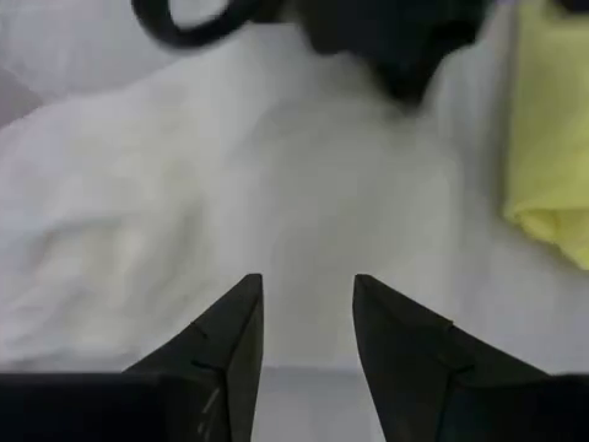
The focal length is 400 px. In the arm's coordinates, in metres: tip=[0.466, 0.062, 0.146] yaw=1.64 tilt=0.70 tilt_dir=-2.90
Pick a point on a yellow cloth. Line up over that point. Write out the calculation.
Yellow cloth: pixel (588, 203)
Spot straight below the gripper: (332, 331)
Gap right in the picture ≈ 0.139 m
Gap up in the picture ≈ 0.062 m
Picture right, in the arm's axes = (cos(yaw), sin(yaw)) = (cos(1.64), sin(1.64)) = (-0.069, 0.998)
Picture up, in the arm's axes = (-sin(yaw), cos(yaw)) = (-0.998, -0.069)
Move = gap right × picture right + gap up × picture up = 0.139 × (-0.069, 0.998) + 0.062 × (-0.998, -0.069) = (-0.071, 0.134) m
Goal = tip + move = (0.466, 0.062) + (-0.071, 0.134) = (0.395, 0.196) m
Length of the move = √((-0.071)² + 0.134²) = 0.152 m
Lined up to begin with (within 0.02 m)? 0.152 ≥ 0.02, so no
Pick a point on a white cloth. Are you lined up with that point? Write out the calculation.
White cloth: pixel (209, 176)
Spot straight below the gripper: (332, 331)
Gap right in the picture ≈ -0.081 m
Gap up in the picture ≈ 0.106 m
Picture right, in the arm's axes = (cos(yaw), sin(yaw)) = (cos(1.64), sin(1.64)) = (-0.069, 0.998)
Picture up, in the arm's axes = (-sin(yaw), cos(yaw)) = (-0.998, -0.069)
Move = gap right × picture right + gap up × picture up = -0.081 × (-0.069, 0.998) + 0.106 × (-0.998, -0.069) = (-0.100, -0.088) m
Goal = tip + move = (0.466, 0.062) + (-0.100, -0.088) = (0.366, -0.026) m
Length of the move = √((-0.100)² + (-0.088)²) = 0.133 m
Lined up (within 0.02 m)? 0.133 ≥ 0.02, so no
